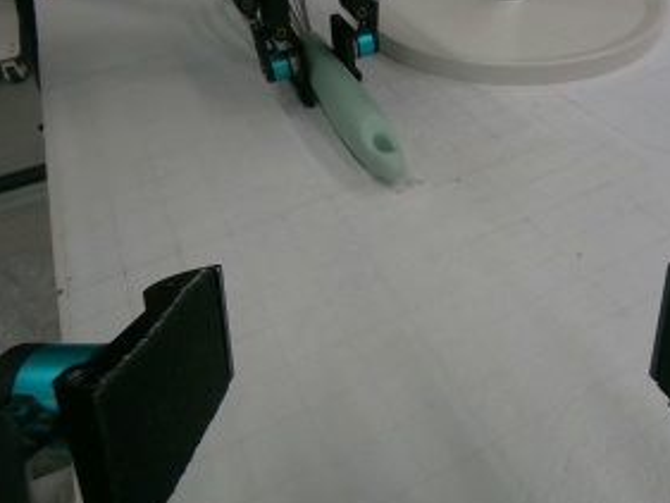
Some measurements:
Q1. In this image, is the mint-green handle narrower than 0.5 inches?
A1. no

